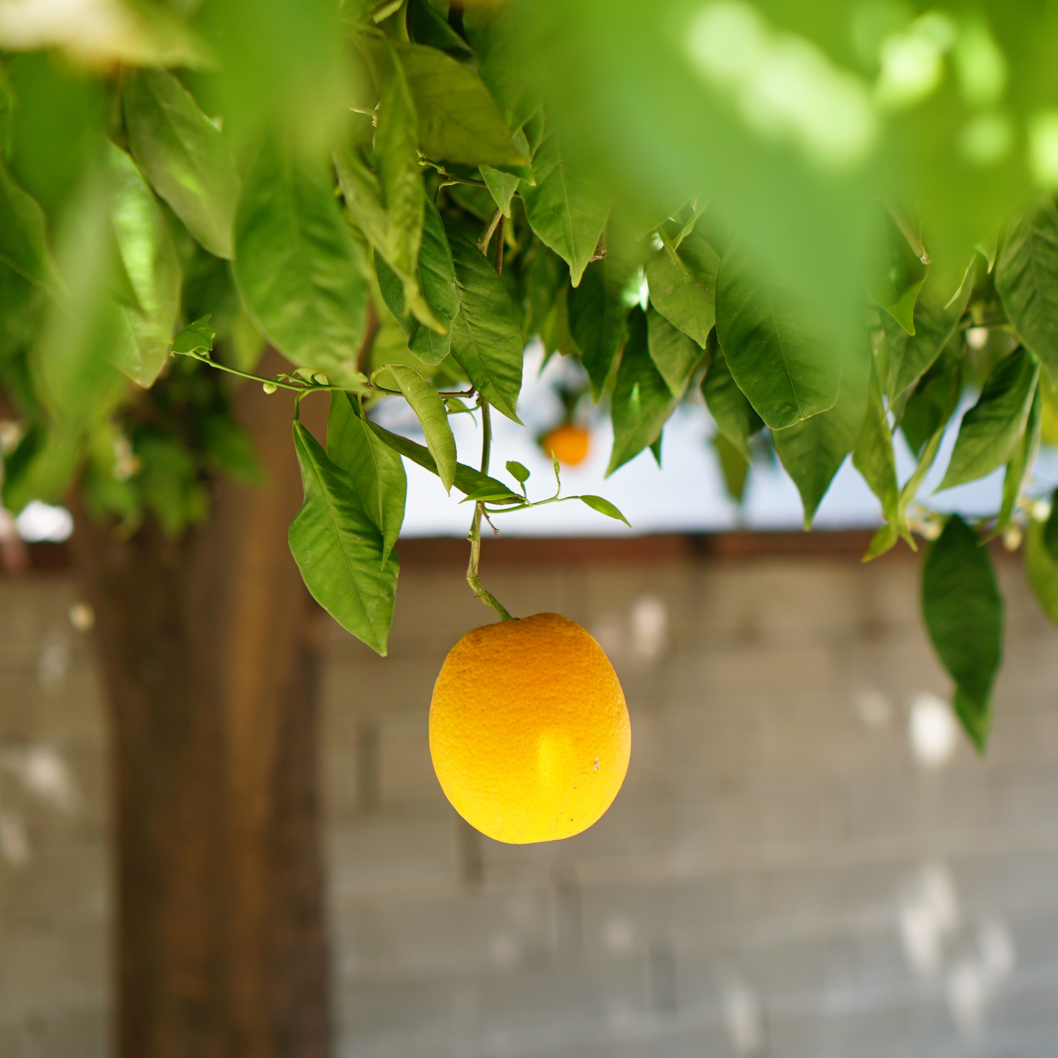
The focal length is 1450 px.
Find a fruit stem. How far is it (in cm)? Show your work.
Pixel: (477, 523)
Opposite edges: (479, 396), (486, 605)
Size in pixels = √((486 − 479)² + (605 − 396)²) = 209 px
Real size ≈ 8.0 cm
Depth = focal length × real size / size in pixels = 1450 × 8.0 / 209 = 55.5 cm
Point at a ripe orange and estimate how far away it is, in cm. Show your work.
Pixel: (529, 730)
Opposite edges: (523, 618), (538, 840)
Size in pixels = √((538 − 523)² + (840 − 618)²) = 223 px
Real size ≈ 8.6 cm
Depth = focal length × real size / size in pixels = 1450 × 8.6 / 223 = 55.9 cm
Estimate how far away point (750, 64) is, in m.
0.305
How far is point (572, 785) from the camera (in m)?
0.554
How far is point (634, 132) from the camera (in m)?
0.302
